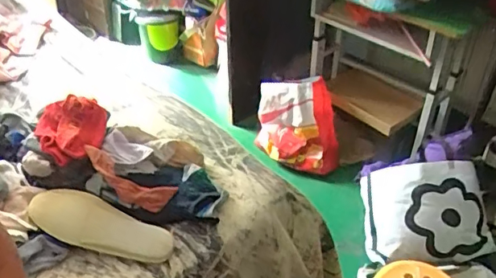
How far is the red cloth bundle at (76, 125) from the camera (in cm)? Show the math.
Edges: (39, 144), (107, 111)
True size ~ 13.3 cm
Size in pixels = sqrt((107 - 39)**2 + (144 - 111)**2) = 76 px
Focal length ~ 510 px
Depth = focal length * true size / size in pixels = 510 * 13.3 / 76 = 89.2 cm
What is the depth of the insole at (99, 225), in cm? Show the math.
Edges: (27, 206), (173, 244)
True size ~ 24.3 cm
Size in pixels = sqrt((173 - 27)**2 + (244 - 206)**2) = 151 px
Depth = focal length * true size / size in pixels = 510 * 24.3 / 151 = 82.1 cm
